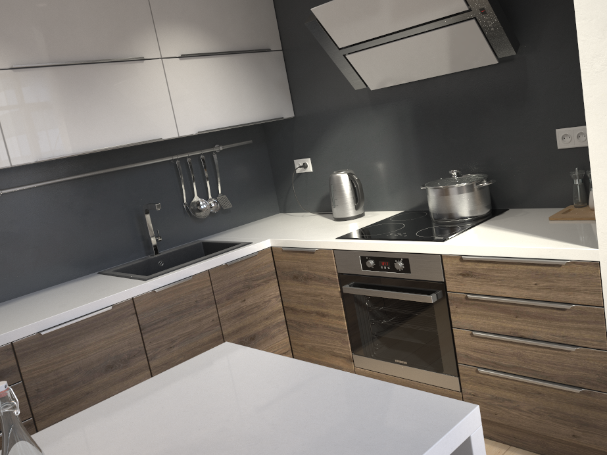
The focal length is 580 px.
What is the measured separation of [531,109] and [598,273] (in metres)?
0.91

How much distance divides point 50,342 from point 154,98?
1276 millimetres

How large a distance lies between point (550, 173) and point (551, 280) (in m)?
0.70

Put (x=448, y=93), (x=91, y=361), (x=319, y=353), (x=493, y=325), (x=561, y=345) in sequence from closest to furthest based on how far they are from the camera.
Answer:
(x=561, y=345) → (x=493, y=325) → (x=91, y=361) → (x=448, y=93) → (x=319, y=353)

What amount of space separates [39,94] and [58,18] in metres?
0.36

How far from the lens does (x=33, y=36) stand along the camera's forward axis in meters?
2.52

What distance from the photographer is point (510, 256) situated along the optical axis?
2.08m

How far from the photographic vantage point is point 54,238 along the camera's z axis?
2905mm

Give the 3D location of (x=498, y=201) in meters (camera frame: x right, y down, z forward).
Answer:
(0.91, -0.12, 2.72)

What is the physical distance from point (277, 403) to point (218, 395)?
0.16m

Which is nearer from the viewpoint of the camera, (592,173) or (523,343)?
(592,173)

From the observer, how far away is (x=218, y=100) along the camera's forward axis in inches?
125

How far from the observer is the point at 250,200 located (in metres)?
3.72

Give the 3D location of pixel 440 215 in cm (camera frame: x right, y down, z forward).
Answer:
(62, -5, 260)

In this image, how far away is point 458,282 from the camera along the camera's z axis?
7.43 feet

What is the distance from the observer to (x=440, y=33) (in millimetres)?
2478

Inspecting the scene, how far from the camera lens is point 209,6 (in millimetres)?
3127

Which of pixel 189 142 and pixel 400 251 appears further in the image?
pixel 189 142

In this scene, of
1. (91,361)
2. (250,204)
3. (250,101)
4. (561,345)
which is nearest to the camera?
(561,345)

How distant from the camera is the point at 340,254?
106 inches

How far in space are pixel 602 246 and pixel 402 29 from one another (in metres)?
1.29

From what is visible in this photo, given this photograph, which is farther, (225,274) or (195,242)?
(195,242)

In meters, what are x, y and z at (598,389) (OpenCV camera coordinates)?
(1.00, 0.55, 1.97)
